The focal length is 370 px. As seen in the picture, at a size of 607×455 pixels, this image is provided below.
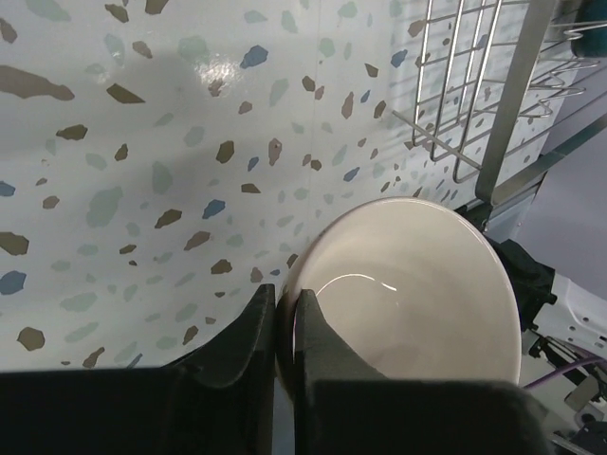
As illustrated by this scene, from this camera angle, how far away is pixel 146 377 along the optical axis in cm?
3.3

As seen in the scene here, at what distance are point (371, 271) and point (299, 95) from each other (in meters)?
0.14

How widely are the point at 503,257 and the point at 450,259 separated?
0.34 metres

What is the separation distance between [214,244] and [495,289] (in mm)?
191

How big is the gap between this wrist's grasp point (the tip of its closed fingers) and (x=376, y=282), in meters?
0.06

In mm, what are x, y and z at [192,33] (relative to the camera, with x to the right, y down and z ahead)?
(-61, -103, 191)

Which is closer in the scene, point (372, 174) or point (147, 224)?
point (147, 224)

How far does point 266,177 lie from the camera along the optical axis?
275mm

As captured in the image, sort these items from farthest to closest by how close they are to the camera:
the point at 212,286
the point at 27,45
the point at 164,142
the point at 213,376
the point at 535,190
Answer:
the point at 535,190
the point at 212,286
the point at 164,142
the point at 27,45
the point at 213,376

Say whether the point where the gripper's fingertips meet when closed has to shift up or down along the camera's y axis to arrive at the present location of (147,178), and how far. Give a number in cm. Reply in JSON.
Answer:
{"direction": "up", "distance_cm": 5.5}

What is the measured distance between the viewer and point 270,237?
313 mm

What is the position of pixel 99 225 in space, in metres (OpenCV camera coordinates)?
(-0.123, -0.003, 0.214)

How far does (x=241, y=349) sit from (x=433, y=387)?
57 mm

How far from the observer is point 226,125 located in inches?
9.13

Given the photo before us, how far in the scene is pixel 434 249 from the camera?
0.18m

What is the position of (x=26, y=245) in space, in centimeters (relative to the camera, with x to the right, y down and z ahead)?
(-15.1, 0.8, 19.4)

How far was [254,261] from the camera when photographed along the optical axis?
1.033 feet

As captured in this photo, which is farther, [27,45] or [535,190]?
[535,190]

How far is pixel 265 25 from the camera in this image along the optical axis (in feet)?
0.70

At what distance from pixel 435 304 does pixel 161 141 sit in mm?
176

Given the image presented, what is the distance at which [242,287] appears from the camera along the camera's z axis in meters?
0.32

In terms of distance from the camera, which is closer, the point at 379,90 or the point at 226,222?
the point at 226,222

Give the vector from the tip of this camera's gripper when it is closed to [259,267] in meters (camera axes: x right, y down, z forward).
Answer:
(-0.036, 0.008, 0.176)

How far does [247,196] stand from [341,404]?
0.25m

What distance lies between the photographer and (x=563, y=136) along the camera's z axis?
2.081 ft

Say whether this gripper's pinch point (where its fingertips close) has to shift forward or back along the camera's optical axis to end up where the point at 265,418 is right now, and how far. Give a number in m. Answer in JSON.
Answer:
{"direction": "back", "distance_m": 0.057}

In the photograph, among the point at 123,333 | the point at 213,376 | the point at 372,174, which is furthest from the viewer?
the point at 372,174
